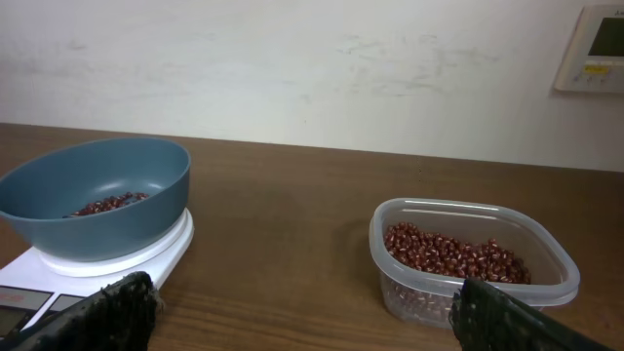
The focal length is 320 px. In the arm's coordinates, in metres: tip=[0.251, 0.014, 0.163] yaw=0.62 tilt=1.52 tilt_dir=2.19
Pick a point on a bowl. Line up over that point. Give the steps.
Bowl: at (96, 196)
Going straight down, the gripper lands: below the picture
Offset right in the picture ≈ -0.255 m
Offset up in the picture ≈ 0.251 m
Picture right, in the arm's axes = (cos(yaw), sin(yaw)) = (cos(0.62), sin(0.62)) = (0.814, 0.581)
Picture up, in the arm's axes = (-sin(yaw), cos(yaw)) = (-0.581, 0.814)
Move = offset right · picture right + offset up · picture up = -0.255 · (0.814, 0.581) + 0.251 · (-0.581, 0.814) = (-0.353, 0.056) m
Goal = tip + move = (0.251, 0.014) + (-0.353, 0.056) = (-0.102, 0.070) m
Length of the move = √((-0.353)² + 0.056²) = 0.357 m
Lined up already (within 0.02 m)? 0.357 ≥ 0.02, so no
